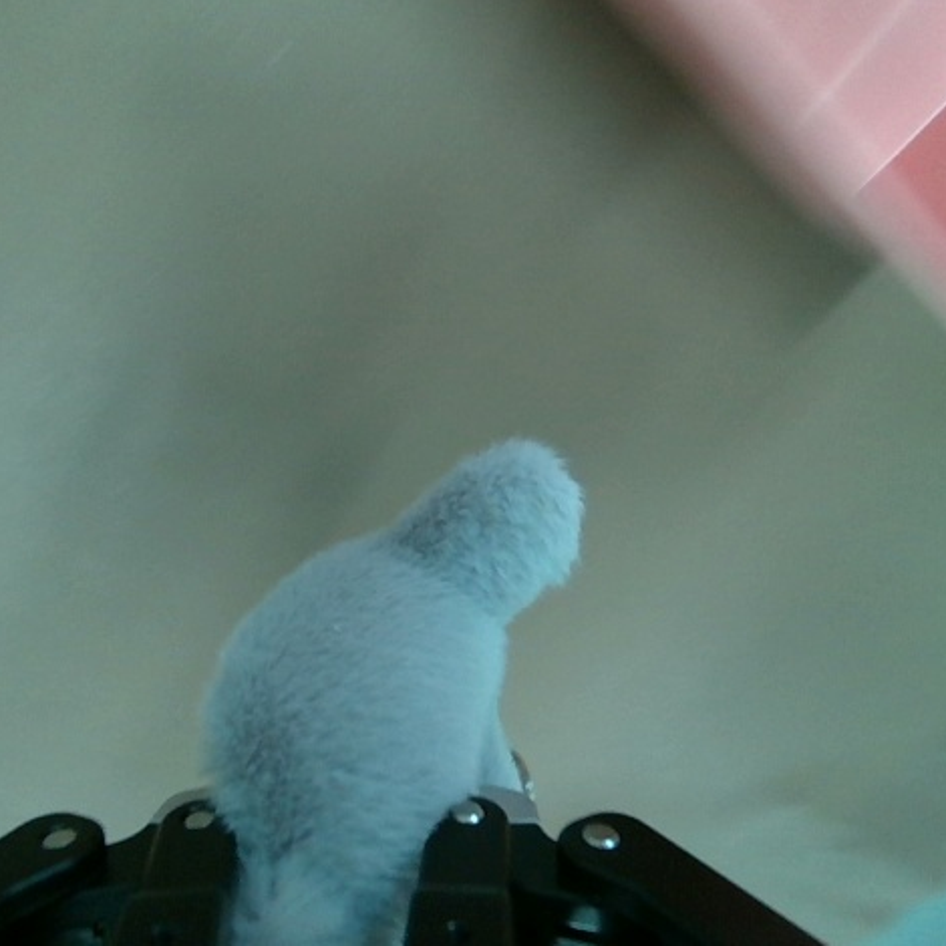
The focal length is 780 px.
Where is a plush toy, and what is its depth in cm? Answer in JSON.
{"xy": [353, 723], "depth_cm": 12.0}
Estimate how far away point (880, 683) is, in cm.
52.3
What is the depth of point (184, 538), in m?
0.394
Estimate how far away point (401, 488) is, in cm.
39.3
